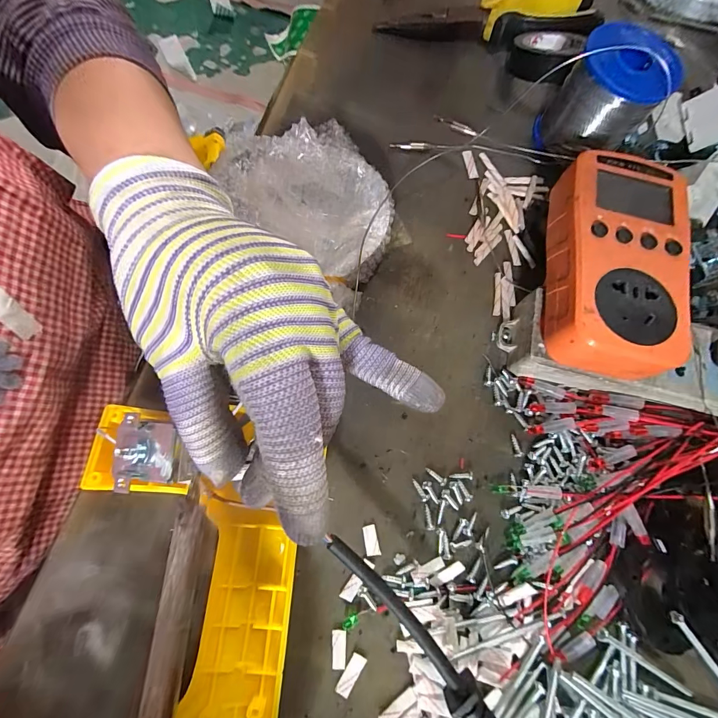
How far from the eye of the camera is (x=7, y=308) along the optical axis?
0.157m

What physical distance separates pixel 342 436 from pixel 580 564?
152 millimetres

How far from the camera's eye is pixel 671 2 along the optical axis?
1.094 ft

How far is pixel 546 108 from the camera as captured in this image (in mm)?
290

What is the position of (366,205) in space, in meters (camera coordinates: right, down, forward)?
(0.005, -0.100, 0.234)

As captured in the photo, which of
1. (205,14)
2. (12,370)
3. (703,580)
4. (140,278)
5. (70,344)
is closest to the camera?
(140,278)

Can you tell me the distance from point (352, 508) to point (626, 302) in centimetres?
18.3

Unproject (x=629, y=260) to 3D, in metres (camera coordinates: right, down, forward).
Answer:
(0.142, -0.052, 0.189)

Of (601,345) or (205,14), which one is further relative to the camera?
(205,14)

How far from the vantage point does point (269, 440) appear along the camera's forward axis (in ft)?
0.368

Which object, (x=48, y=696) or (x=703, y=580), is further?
(x=703, y=580)

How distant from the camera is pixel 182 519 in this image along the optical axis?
0.153 metres

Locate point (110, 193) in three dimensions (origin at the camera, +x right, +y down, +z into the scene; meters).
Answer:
(-0.103, -0.069, 0.150)

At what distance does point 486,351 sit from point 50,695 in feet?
0.988

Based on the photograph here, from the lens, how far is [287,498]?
0.377 feet

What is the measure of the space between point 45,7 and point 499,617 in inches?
15.12

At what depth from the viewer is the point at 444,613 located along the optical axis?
0.194 meters

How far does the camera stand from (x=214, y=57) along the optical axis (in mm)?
1243

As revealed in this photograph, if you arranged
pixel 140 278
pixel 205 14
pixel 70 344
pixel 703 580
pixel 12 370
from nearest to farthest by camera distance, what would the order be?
pixel 140 278 < pixel 12 370 < pixel 70 344 < pixel 703 580 < pixel 205 14

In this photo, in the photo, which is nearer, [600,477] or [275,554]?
[275,554]

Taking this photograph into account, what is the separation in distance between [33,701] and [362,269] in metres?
0.282

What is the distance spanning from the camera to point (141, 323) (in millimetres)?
136

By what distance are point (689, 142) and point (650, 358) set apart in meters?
0.213
